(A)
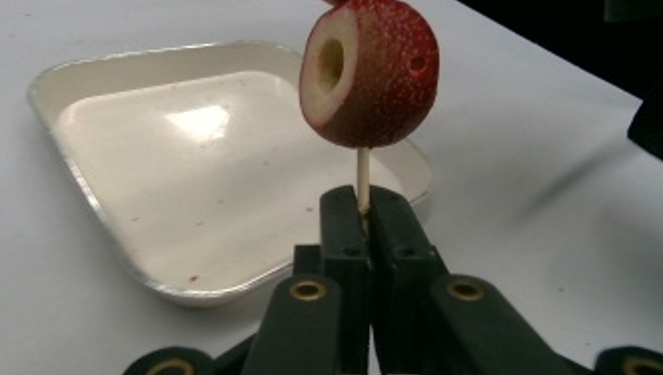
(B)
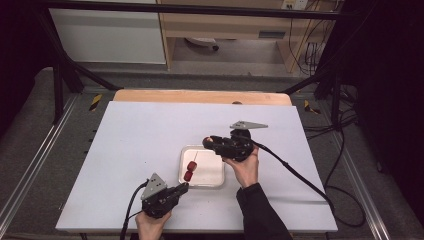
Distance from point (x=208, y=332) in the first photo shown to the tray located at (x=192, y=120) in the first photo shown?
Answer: As the crow flies, the tray located at (x=192, y=120) in the first photo shown to point (x=208, y=332) in the first photo shown is 11.7 centimeters.
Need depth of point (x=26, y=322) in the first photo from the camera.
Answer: The range from the camera to point (x=26, y=322) in the first photo is 13.0 centimeters.
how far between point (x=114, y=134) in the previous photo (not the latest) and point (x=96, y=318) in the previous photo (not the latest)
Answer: Point (x=114, y=134) in the previous photo (not the latest) and point (x=96, y=318) in the previous photo (not the latest) sit about 9.4 centimeters from each other.
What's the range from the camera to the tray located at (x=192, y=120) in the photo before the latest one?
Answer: From where the picture was taken, the tray located at (x=192, y=120) in the photo before the latest one is about 22.0 centimeters away.
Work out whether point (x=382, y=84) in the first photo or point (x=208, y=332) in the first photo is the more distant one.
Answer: Between point (x=382, y=84) in the first photo and point (x=208, y=332) in the first photo, the greater distance from the camera belongs to point (x=208, y=332) in the first photo.
